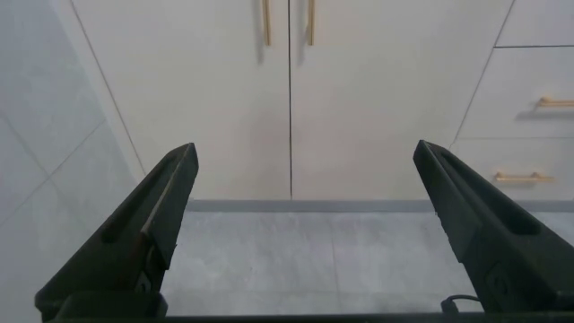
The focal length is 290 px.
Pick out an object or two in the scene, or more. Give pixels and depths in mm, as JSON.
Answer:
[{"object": "grey floor", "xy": [296, 260], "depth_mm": 840}]

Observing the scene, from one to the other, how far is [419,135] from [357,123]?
166 millimetres

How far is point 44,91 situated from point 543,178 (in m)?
1.217

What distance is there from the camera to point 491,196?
91 millimetres

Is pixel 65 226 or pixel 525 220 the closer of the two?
pixel 525 220

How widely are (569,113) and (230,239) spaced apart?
93.5 cm

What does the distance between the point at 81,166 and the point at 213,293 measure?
446 mm

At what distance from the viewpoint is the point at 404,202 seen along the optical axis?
3.024ft

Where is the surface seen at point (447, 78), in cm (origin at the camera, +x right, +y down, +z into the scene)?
(35.1, -18.7, 62.6)

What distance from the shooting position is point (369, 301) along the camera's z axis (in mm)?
760

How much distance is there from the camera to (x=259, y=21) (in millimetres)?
551

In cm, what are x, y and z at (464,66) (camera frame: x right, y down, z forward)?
(37.6, -20.7, 60.9)

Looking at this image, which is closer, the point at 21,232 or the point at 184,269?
the point at 21,232

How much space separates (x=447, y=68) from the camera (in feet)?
2.002

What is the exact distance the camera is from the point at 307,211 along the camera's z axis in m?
0.949

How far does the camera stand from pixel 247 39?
57.1 centimetres

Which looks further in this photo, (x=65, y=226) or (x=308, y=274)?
(x=308, y=274)

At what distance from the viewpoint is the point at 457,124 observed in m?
0.706
